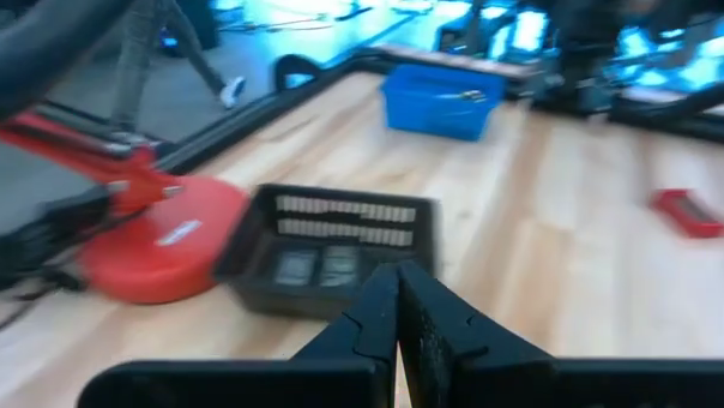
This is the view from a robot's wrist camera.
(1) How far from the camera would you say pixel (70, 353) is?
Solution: 269 millimetres
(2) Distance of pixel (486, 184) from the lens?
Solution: 446 millimetres
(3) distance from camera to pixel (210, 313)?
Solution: 298 millimetres
